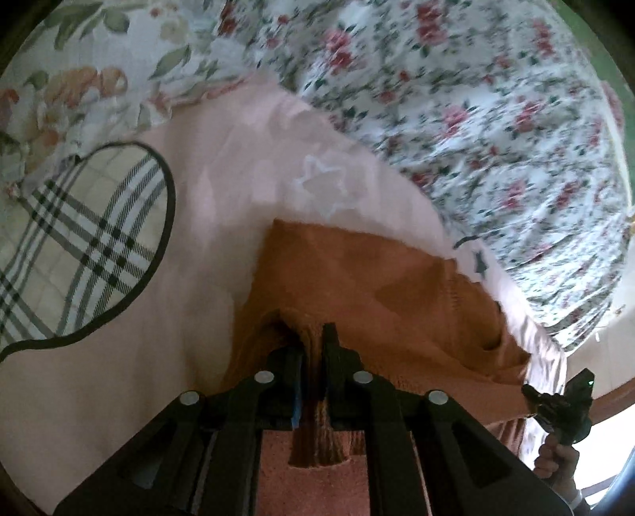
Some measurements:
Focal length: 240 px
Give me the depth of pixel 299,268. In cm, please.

About 14.8 centimetres.

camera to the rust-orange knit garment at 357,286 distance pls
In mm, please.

About 174 millimetres from the camera.

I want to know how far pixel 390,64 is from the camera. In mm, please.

It's roughly 176 millimetres from the lens.

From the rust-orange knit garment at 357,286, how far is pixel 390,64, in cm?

Around 22.3 centimetres.

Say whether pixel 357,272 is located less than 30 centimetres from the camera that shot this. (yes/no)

yes

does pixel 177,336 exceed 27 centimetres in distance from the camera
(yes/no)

no

